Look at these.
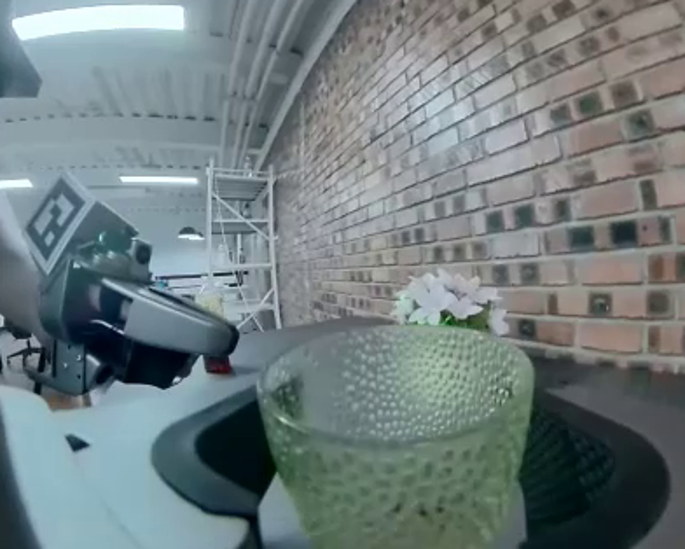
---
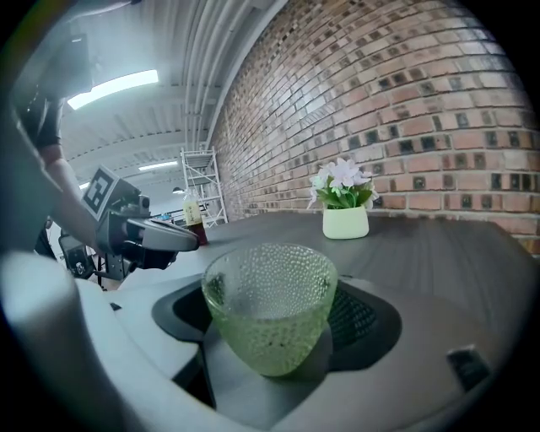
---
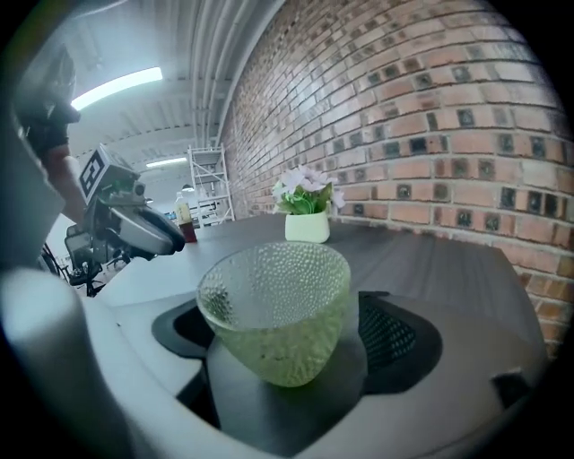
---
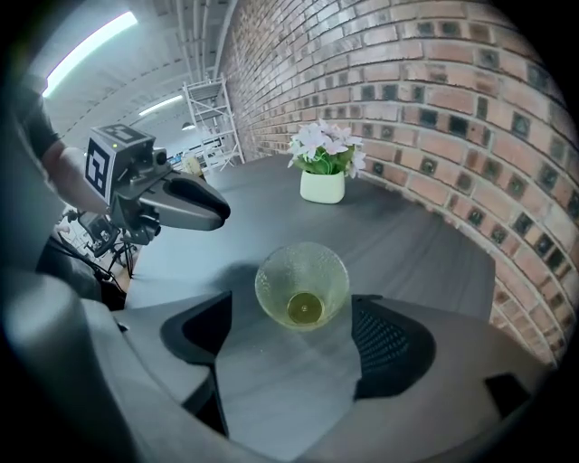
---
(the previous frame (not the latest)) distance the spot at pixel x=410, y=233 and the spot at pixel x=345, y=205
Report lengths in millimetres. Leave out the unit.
246
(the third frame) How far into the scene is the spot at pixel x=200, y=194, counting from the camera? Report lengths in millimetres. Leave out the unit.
2139
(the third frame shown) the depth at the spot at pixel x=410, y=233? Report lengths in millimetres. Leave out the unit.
303
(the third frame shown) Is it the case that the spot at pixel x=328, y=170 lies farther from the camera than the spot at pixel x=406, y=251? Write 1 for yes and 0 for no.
1
